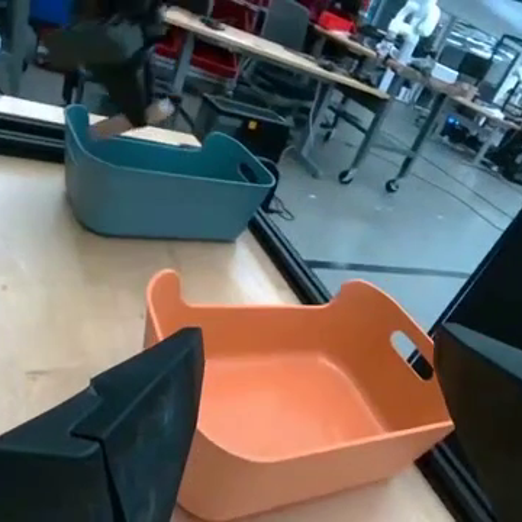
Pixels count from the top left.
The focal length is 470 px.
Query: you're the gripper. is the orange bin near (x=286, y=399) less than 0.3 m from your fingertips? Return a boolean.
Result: True
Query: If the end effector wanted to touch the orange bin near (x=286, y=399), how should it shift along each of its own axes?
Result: 0.002 m left; 0.162 m down; 0.196 m forward
